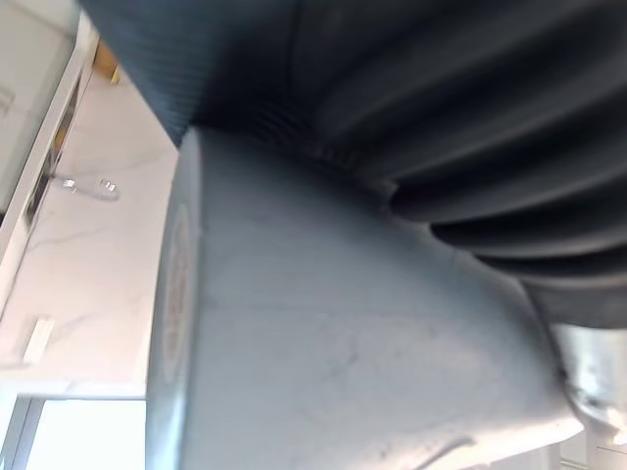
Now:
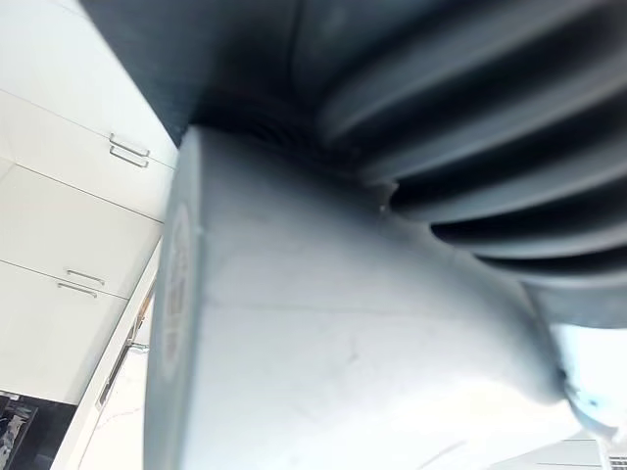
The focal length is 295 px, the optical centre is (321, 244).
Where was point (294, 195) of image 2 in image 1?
moved
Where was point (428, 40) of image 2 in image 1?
on the gripper
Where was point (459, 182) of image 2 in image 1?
on the gripper
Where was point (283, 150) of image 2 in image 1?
moved
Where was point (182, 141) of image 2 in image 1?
on the gripper
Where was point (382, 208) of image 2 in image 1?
moved
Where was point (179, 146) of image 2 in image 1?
on the gripper
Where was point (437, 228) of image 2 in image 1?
on the gripper
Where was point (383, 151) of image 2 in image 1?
on the gripper
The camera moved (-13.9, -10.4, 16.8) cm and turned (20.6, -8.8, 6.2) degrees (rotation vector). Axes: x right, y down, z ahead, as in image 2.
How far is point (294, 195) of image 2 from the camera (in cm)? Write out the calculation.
In image 1: it moved, so can't triangulate
Depth by eye ≈ 6.4 cm
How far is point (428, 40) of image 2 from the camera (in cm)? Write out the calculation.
In image 1: it moves with the camera, so can't triangulate
Depth by eye ≈ 4.8 cm
